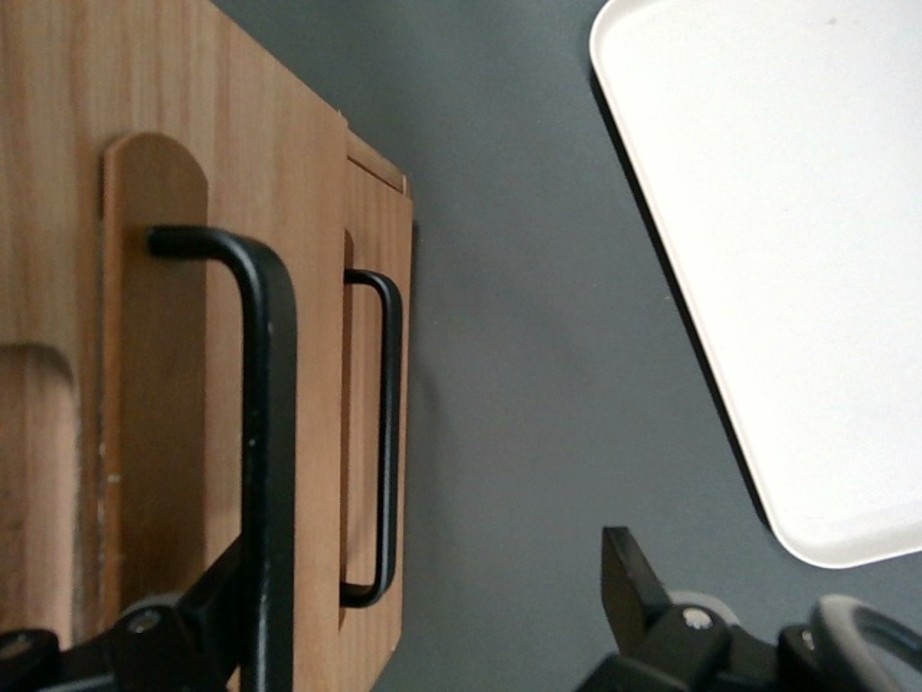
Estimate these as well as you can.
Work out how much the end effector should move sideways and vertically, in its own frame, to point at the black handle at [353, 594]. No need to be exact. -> left by 48 mm; down by 87 mm
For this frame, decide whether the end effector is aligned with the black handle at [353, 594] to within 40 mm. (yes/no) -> no
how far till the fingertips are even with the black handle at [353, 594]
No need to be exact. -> 114 mm
